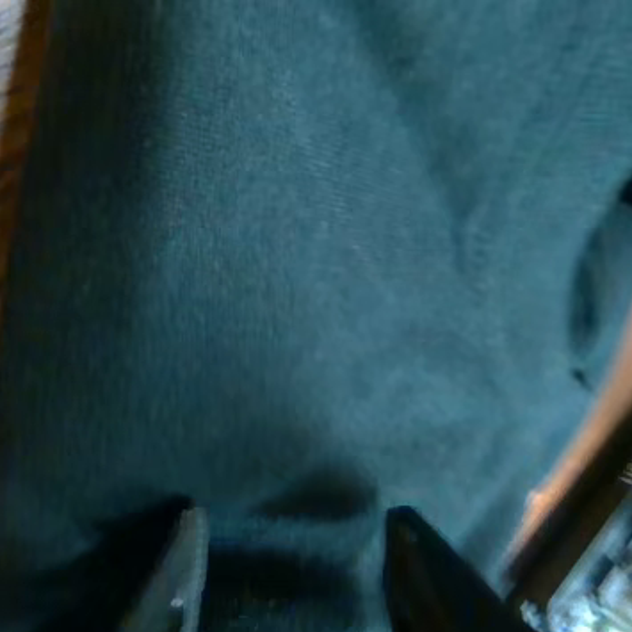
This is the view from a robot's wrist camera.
gap fingertips the garment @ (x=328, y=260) (millimeters):
61
